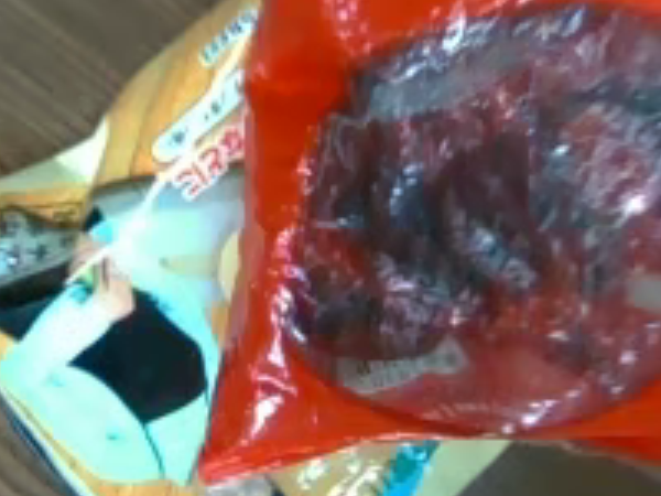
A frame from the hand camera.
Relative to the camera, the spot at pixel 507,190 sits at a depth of 7.6 inches.
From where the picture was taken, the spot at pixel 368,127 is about 7.3 inches away.
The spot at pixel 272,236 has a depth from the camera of 7.5 inches.
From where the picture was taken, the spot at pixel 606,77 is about 7.3 inches away.
